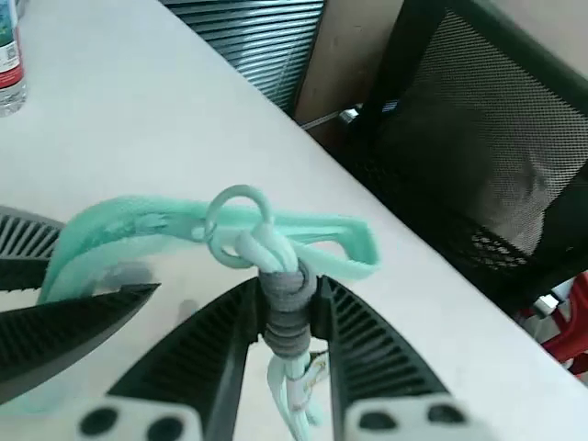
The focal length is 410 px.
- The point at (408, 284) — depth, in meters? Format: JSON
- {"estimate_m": 0.462}
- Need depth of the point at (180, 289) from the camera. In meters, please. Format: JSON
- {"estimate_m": 0.360}
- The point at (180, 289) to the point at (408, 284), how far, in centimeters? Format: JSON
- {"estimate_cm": 24.6}
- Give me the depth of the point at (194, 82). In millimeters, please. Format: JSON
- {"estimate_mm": 531}
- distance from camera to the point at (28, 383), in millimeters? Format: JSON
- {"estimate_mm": 132}
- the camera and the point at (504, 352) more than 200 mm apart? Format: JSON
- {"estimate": true}
